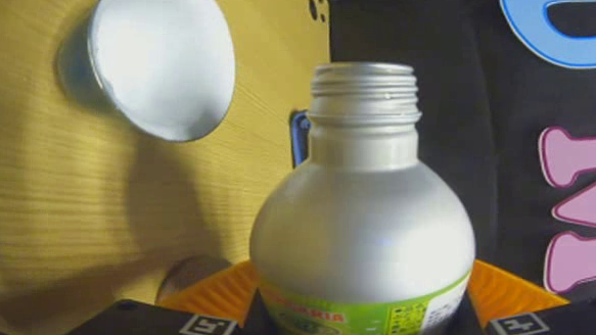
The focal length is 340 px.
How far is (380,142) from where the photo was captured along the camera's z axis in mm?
81

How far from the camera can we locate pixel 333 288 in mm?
76

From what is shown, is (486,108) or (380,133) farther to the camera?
(486,108)

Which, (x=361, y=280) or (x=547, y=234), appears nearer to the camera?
(x=361, y=280)

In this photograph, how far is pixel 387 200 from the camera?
0.258ft

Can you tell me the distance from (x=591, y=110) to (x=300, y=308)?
52.7 cm

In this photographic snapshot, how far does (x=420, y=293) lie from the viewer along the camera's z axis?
75mm

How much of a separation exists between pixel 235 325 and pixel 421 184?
6.9cm

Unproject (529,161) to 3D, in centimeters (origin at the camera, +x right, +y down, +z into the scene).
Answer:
(33.6, -0.1, 39.2)

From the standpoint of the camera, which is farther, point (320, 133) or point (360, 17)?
point (360, 17)

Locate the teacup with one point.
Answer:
[159,52]

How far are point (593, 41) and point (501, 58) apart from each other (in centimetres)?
18.2

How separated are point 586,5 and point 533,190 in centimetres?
39.6

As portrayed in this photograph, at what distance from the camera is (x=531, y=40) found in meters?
0.395

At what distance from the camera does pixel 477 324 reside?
0.244 feet

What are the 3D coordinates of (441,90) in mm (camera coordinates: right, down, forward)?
(234, -143, 485)

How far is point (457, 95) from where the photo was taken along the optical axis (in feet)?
1.538

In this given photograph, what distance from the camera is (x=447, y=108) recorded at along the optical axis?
476mm
